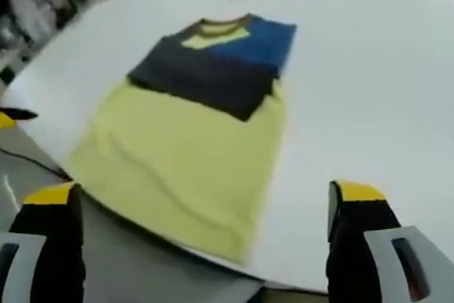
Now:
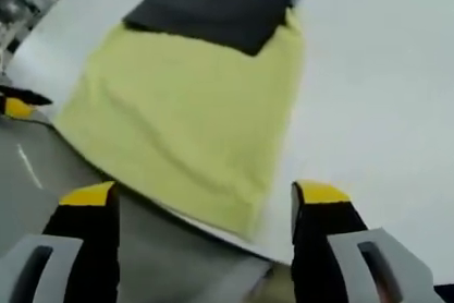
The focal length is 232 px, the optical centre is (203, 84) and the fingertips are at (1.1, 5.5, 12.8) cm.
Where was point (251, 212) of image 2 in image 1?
[244, 244]
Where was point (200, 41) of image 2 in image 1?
[199, 105]
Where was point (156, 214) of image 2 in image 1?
[159, 246]
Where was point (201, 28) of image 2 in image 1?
[200, 93]
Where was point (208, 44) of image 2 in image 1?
[206, 108]
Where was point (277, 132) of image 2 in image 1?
[263, 184]
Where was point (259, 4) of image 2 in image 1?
[251, 74]
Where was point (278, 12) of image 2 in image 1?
[266, 83]
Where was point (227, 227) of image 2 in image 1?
[223, 255]
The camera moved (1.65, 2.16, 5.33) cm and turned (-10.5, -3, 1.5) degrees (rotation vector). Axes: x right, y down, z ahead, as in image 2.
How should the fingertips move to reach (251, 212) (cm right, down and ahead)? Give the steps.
Same point in image 1: (244, 244)
Lens distortion: too large to triangulate
Estimated depth ≈ 14.7 cm
Right of the camera ≈ 3.5 cm
Down from the camera ≈ 9.2 cm
Offset = (right, down, depth) − fingertips = (3.5, 9.2, 14.7) − (1.1, 5.5, 12.8) = (2.4, 3.7, 1.9) cm
Between the fingers? no
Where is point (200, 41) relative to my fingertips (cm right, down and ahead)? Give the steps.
Same point in image 1: (199, 105)
Lens distortion: small
With the camera's turn undone = (199, 105) rotated by (10.5, 3, -1.5) degrees = (211, 62)
Disparity in y = 62 − 41 = 21 px
Pixels from centre = 62 − 84 = -22 px
Depth = (focal length × move down − pixels from centre × move ahead) / disparity = (232 × 2.16 − (-22) × 5.33) / 21 = (501.12 − (-117.26)) / 21 = 618.38 / 21 = 29.4 cm
Right of the camera = (x − centre x) × depth / focal length = (200 − 203) × 29.4 / 232 = -0.4 cm
Down from the camera = (y − centre y) × depth / focal length = (41 − 84) × 29.4 / 232 = -5.4 cm
Offset = (right, down, depth) − fingertips = (-0.4, -5.4, 29.4) − (1.1, 5.5, 12.8) = (-1.5, -10.9, 16.6) cm
Between the fingers? no
